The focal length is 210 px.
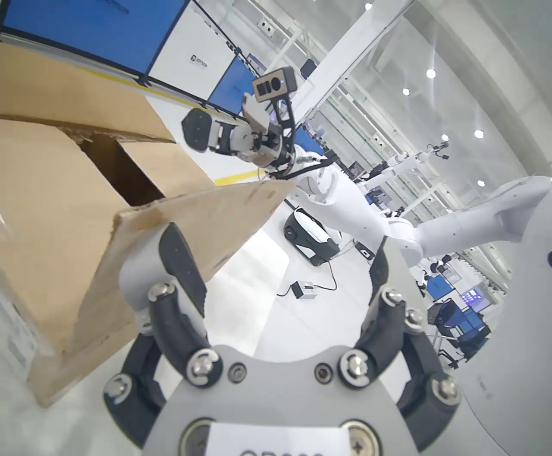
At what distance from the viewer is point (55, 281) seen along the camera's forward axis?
5.21 inches

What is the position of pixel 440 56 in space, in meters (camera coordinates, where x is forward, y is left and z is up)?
(4.914, -4.167, 4.506)

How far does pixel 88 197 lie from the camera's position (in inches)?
7.25

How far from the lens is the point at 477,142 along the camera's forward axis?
572.4cm

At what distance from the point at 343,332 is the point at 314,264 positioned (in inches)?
30.49

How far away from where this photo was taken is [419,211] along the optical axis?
7.250 meters

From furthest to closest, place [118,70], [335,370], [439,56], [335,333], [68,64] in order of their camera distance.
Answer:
1. [439,56]
2. [118,70]
3. [335,333]
4. [68,64]
5. [335,370]

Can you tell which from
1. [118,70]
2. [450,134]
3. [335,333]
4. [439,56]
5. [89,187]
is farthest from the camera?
[450,134]

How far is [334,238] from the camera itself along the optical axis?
2.412m

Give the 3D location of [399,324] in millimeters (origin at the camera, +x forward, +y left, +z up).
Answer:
(73, -43, -35)

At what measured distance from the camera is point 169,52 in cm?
233.0

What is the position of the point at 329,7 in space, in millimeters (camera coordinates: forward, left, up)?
(5348, -1332, 6212)

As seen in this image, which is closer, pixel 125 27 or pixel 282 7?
pixel 125 27

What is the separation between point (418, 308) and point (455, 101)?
26.554 ft

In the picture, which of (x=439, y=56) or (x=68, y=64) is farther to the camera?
(x=439, y=56)

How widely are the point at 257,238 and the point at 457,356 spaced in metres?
4.855

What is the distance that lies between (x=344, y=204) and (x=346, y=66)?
706.6 centimetres

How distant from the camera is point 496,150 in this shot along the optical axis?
5592mm

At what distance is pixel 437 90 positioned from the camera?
5561 mm

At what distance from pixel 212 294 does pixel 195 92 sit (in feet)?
12.337

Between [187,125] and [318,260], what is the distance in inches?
85.27

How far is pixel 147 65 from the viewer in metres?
2.249
